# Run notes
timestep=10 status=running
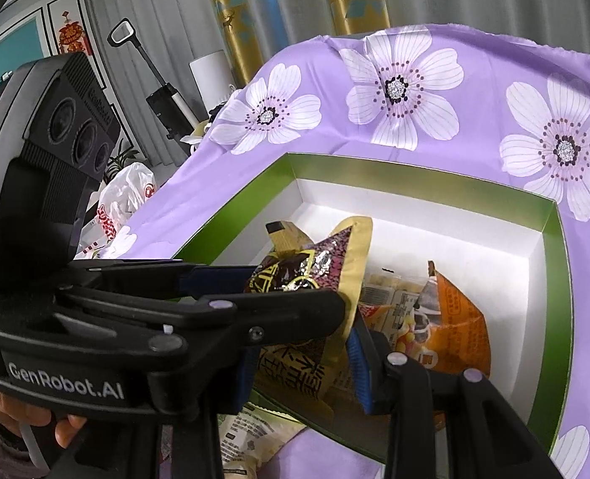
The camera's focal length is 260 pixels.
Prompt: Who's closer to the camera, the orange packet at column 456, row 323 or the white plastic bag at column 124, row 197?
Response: The orange packet

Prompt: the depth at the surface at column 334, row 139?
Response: 432 mm

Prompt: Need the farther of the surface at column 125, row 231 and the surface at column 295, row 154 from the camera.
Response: The surface at column 125, row 231

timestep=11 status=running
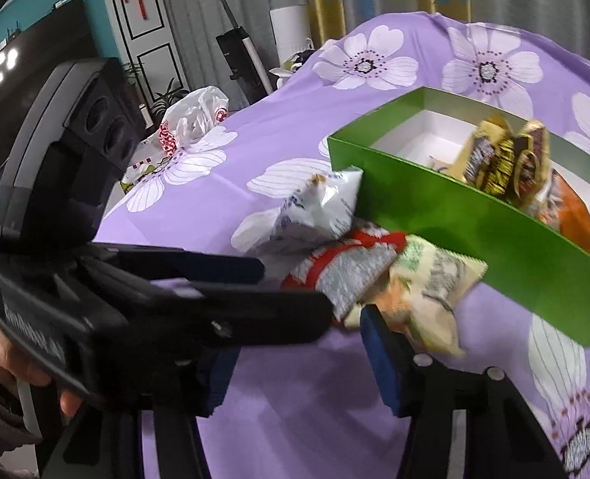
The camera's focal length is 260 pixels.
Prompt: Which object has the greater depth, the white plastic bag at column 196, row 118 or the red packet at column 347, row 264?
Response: The white plastic bag

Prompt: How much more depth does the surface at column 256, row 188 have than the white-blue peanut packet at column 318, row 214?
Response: 98 mm

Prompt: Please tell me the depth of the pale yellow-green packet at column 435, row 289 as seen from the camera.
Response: 122 mm

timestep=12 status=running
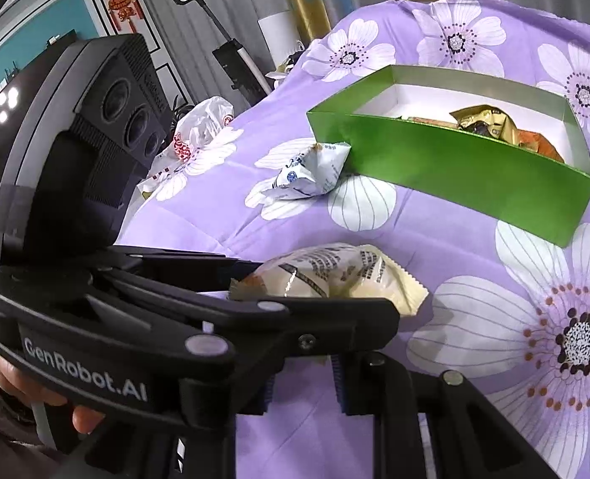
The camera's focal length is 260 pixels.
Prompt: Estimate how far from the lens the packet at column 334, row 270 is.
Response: 106 mm

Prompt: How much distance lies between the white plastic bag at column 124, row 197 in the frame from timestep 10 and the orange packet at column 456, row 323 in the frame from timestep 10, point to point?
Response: 849 mm

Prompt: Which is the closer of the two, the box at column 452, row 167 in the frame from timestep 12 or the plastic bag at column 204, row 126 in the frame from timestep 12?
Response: The box

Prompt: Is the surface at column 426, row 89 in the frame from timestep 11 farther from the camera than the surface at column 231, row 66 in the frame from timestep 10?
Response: No

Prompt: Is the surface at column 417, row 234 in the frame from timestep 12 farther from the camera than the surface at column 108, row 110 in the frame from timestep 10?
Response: Yes

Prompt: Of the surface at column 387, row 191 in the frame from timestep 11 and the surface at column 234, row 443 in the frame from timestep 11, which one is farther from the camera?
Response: The surface at column 387, row 191 in the frame from timestep 11

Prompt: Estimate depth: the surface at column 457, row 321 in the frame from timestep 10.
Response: 109 mm

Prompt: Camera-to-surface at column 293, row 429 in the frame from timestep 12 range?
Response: 117 mm

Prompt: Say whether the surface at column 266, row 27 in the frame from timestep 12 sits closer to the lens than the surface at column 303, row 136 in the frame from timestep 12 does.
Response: No

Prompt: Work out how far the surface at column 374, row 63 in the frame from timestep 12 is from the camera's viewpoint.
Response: 513 mm

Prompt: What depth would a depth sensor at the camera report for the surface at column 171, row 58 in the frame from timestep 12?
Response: 1725 mm

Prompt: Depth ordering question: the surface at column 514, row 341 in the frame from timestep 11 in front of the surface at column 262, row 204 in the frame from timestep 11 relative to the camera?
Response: Yes

